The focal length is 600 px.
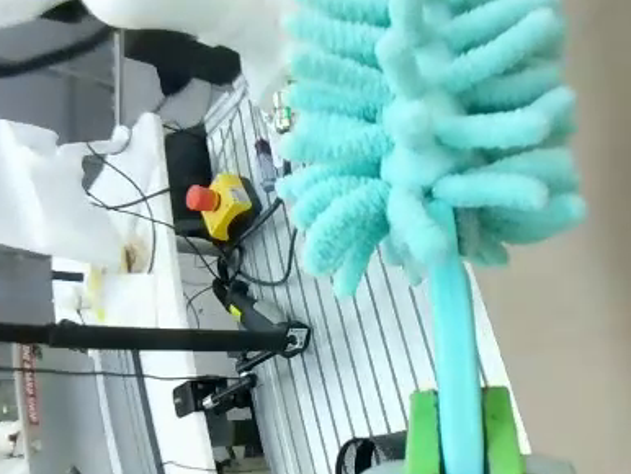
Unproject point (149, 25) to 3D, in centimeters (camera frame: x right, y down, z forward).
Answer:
(-17.9, -22.3, 58.9)

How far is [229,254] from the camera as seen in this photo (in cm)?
95.1

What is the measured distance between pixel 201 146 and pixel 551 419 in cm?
83.4

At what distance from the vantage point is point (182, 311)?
880 millimetres

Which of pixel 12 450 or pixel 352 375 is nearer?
pixel 352 375

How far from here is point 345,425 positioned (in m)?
0.72

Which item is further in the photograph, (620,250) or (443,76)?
(620,250)

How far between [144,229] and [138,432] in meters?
0.33

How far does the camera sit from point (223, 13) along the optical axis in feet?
2.11

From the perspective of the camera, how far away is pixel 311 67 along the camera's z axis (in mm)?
148

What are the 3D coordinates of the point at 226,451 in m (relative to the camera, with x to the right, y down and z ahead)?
(-0.132, 0.304, 0.807)

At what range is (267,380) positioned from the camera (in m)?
0.85

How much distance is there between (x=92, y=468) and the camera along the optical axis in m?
0.95

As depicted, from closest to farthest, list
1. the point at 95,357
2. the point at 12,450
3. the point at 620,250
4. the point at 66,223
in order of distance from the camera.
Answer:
1. the point at 620,250
2. the point at 66,223
3. the point at 95,357
4. the point at 12,450

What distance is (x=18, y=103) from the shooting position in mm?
2723

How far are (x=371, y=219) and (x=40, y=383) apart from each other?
1.00 m

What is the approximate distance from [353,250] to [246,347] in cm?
60.7

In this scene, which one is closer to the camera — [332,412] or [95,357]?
[332,412]

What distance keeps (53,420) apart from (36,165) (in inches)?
17.03

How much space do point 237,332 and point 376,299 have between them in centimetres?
17.8

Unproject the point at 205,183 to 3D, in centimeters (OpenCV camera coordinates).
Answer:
(-19.4, -9.3, 103.1)

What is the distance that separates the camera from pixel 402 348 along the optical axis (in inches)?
25.69

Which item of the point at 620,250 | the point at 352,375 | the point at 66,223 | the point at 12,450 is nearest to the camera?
the point at 620,250
